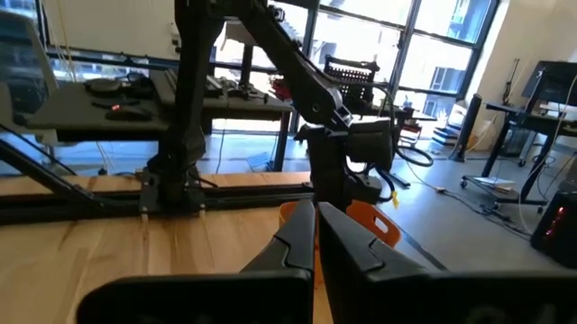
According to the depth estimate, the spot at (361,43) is 3.78 metres from the camera.
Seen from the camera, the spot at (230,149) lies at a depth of 3.13 metres.
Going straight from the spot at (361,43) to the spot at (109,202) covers 3.81 metres.
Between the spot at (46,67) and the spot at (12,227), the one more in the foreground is the spot at (12,227).
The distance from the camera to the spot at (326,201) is 0.48 metres.
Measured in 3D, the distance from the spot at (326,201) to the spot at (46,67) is 1.84 metres.
